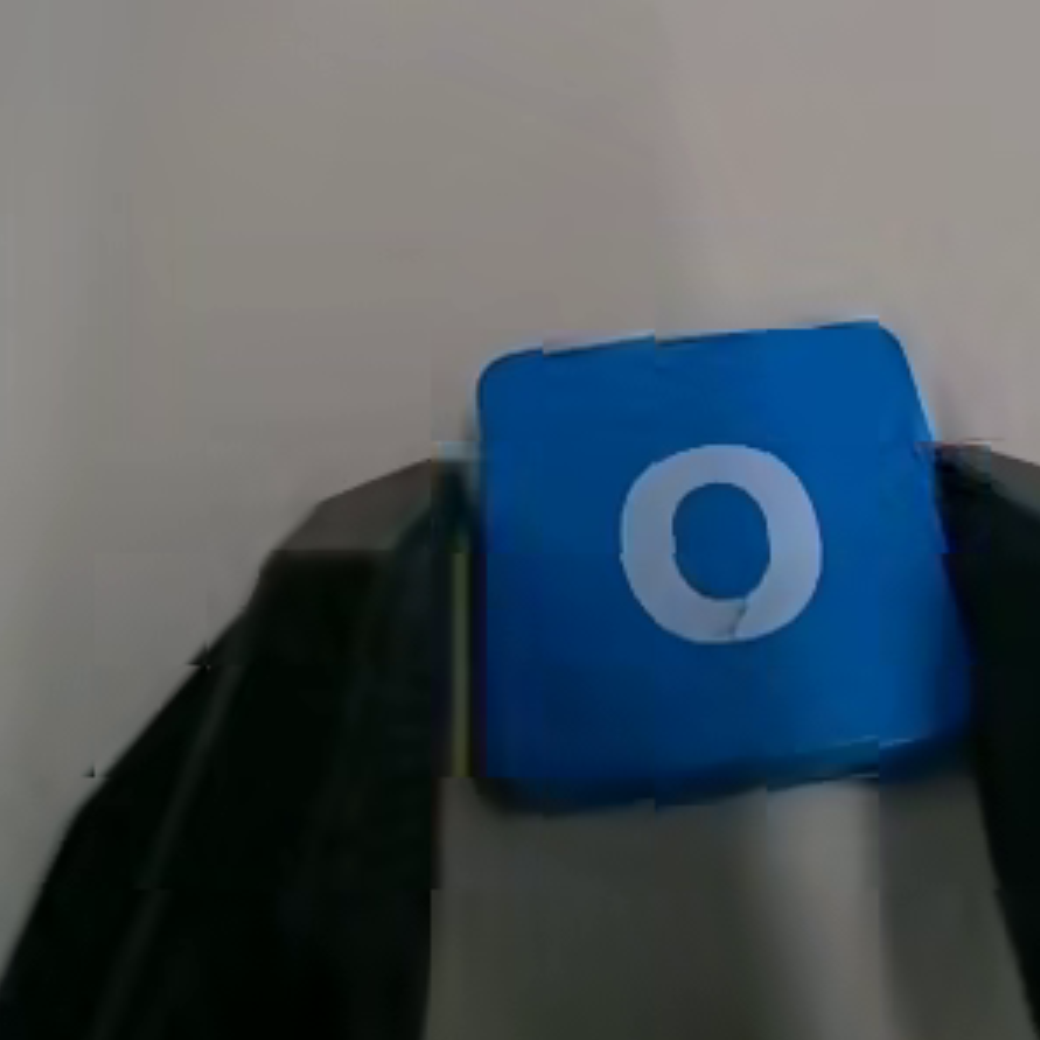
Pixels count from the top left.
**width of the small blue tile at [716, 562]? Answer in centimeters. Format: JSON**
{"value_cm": 3.2}

